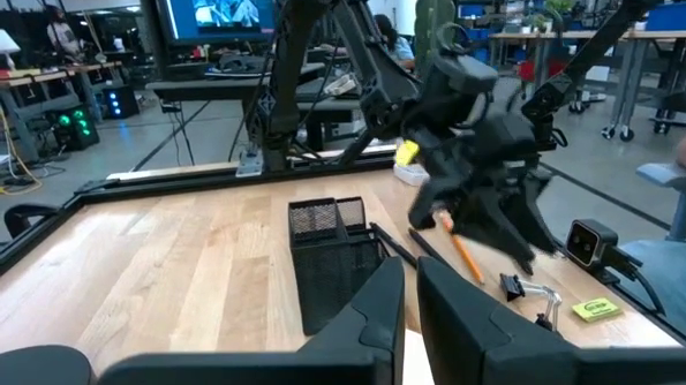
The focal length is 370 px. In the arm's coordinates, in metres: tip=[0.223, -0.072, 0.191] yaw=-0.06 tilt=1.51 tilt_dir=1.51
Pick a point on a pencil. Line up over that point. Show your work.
Pencil: pixel (473, 263)
Going straight down, the gripper lands: below the image
Error right in the image ≈ 0.106 m
Error up in the image ≈ 0.297 m
Image right, in the arm's axes = (cos(yaw), sin(yaw)) = (cos(-0.06), sin(-0.06)) = (0.998, -0.060)
Image up, in the arm's axes = (-sin(yaw), cos(yaw)) = (0.060, 0.998)
Move = error right × image right + error up × image up = 0.106 × (0.998, -0.060) + 0.297 × (0.060, 0.998) = (0.124, 0.290) m
Goal = tip + move = (0.223, -0.072) + (0.124, 0.290) = (0.347, 0.218) m
Distance to move = √(0.124² + 0.290²) = 0.315 m
Lined up already (within 0.02 m)? 0.315 ≥ 0.02, so no
